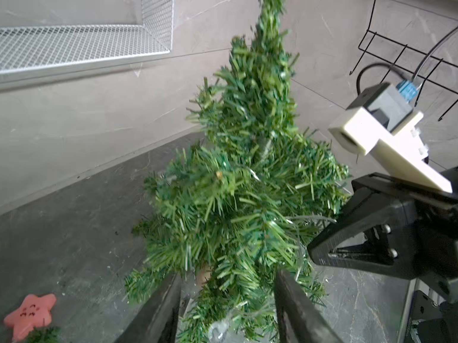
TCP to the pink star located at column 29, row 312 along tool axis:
120 mm
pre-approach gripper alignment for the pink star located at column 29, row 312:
307 mm left and 235 mm down
